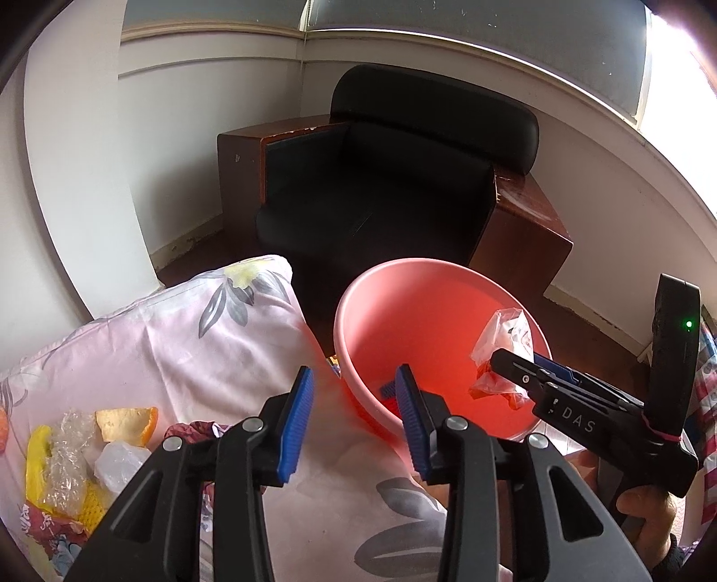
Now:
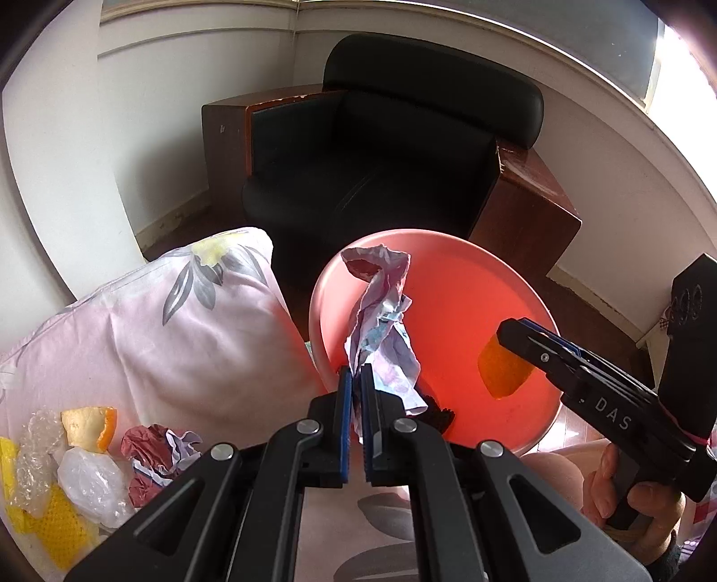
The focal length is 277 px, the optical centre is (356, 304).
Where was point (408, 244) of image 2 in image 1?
[416, 271]
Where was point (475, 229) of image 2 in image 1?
[475, 254]
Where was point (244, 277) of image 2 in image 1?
[273, 298]
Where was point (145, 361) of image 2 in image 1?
[183, 369]
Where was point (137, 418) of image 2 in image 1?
[175, 419]
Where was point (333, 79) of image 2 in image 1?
[339, 110]
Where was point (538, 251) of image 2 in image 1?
[533, 273]
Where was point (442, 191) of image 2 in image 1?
[444, 219]
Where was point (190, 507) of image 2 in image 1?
on the gripper
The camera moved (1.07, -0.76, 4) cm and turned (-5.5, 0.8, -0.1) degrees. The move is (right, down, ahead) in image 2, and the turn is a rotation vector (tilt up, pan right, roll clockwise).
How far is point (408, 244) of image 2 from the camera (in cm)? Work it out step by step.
Same point in image 1: (416, 271)
Lens distortion: small
With the camera's turn undone = (416, 271) rotated by (5.5, -0.8, 0.1) degrees = (413, 244)
Disparity in x = 413 − 408 = 5 px, too small to triangulate
Depth ≈ 26.8 cm
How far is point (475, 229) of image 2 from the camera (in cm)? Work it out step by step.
Same point in image 1: (475, 254)
Lens distortion: too large to triangulate
Depth ≈ 46.4 cm
